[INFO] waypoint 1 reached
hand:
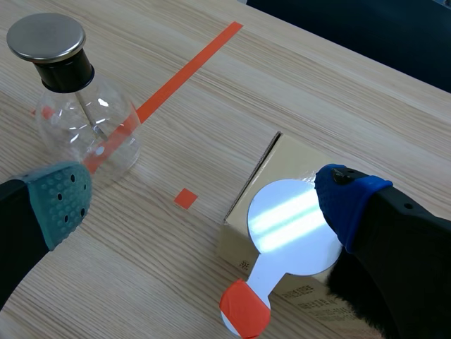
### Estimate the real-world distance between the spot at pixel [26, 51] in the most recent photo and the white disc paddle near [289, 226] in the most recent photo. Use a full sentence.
As the crow flies, the spot at pixel [26, 51] in the most recent photo to the white disc paddle near [289, 226] in the most recent photo is 8.4 in.

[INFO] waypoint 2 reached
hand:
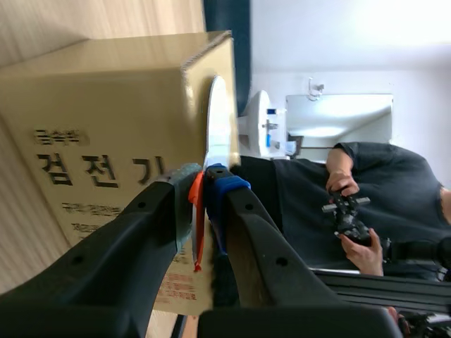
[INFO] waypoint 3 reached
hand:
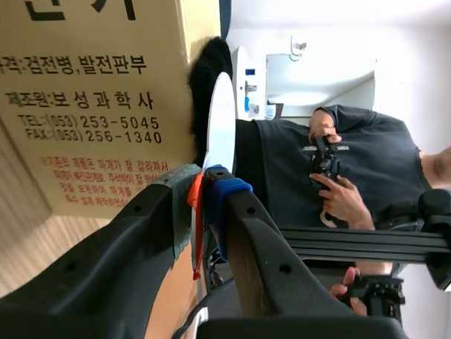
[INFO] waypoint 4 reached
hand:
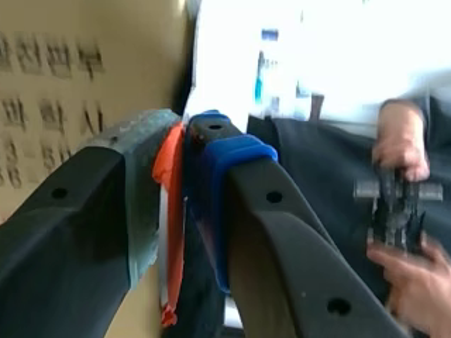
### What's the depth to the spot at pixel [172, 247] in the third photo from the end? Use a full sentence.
Relative to the camera, the spot at pixel [172, 247] in the third photo from the end sits at a depth of 3.9 in.

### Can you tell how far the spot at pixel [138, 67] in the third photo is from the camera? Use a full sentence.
In camera coordinates, the spot at pixel [138, 67] in the third photo has a depth of 4.6 in.

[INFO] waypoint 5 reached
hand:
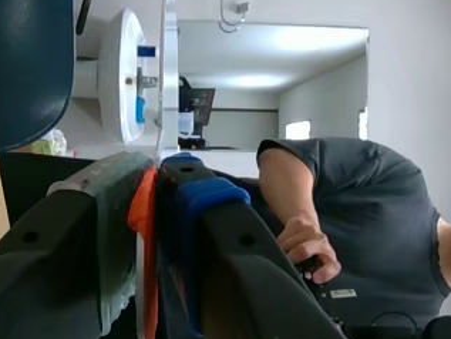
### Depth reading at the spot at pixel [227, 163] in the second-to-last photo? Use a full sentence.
Along the camera's viewing axis, the spot at pixel [227, 163] in the second-to-last photo is 3.5 in out.

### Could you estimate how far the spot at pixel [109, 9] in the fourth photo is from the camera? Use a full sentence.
The estimated depth of the spot at pixel [109, 9] in the fourth photo from the camera is 4.5 in.

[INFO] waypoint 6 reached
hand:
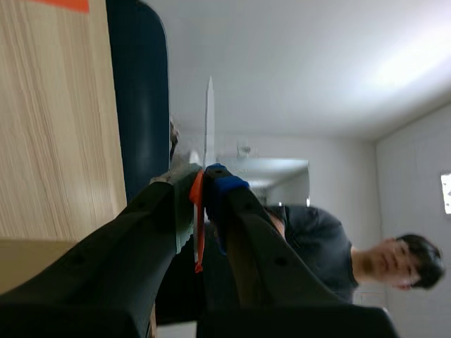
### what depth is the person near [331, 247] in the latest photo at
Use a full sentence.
The person near [331, 247] in the latest photo lies at roughly 40.1 in from the camera.

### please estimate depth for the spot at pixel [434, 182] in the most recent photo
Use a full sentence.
Relative to the camera, the spot at pixel [434, 182] in the most recent photo sits at a depth of 80.8 in.

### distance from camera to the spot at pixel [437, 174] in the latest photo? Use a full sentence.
Along the camera's viewing axis, the spot at pixel [437, 174] in the latest photo is 79.5 in out.

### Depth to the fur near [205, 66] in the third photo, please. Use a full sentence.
The fur near [205, 66] in the third photo appears at a camera distance of 5.0 in.

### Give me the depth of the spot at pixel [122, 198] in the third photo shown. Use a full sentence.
The estimated depth of the spot at pixel [122, 198] in the third photo shown from the camera is 6.5 in.

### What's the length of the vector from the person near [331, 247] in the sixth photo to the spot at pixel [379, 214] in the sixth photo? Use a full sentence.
Measured in 3D, the distance from the person near [331, 247] in the sixth photo to the spot at pixel [379, 214] in the sixth photo is 76.8 in.

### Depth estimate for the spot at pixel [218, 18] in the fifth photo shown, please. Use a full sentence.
The camera sees the spot at pixel [218, 18] in the fifth photo shown at a depth of 101.5 in.

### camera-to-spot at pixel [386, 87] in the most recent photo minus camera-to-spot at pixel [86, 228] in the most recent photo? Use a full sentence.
The front-to-back separation from the spot at pixel [86, 228] in the most recent photo back to the spot at pixel [386, 87] in the most recent photo is 56.8 in.

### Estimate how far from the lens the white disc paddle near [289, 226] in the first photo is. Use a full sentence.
The distance from the camera to the white disc paddle near [289, 226] in the first photo is 7.5 in.

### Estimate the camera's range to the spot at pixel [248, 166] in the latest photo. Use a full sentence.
The estimated depth of the spot at pixel [248, 166] in the latest photo from the camera is 111.6 in.

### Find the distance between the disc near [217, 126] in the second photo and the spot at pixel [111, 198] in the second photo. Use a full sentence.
The straight-line distance between the disc near [217, 126] in the second photo and the spot at pixel [111, 198] in the second photo is 2.7 in.

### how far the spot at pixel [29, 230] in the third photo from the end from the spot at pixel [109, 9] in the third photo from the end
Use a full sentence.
The spot at pixel [109, 9] in the third photo from the end lies at a distance from the spot at pixel [29, 230] in the third photo from the end of about 2.3 in.

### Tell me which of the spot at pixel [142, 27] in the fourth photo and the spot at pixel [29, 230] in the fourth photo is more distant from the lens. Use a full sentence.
Of the two, the spot at pixel [142, 27] in the fourth photo and the spot at pixel [29, 230] in the fourth photo, the farther is the spot at pixel [142, 27] in the fourth photo.

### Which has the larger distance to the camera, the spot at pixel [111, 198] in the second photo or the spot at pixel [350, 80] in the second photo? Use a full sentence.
Comparing the spot at pixel [111, 198] in the second photo with the spot at pixel [350, 80] in the second photo, the object at greater depth is the spot at pixel [350, 80] in the second photo.

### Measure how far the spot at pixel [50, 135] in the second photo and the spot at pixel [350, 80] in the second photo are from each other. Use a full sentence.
distance from the spot at pixel [50, 135] in the second photo to the spot at pixel [350, 80] in the second photo is roughly 106.4 in

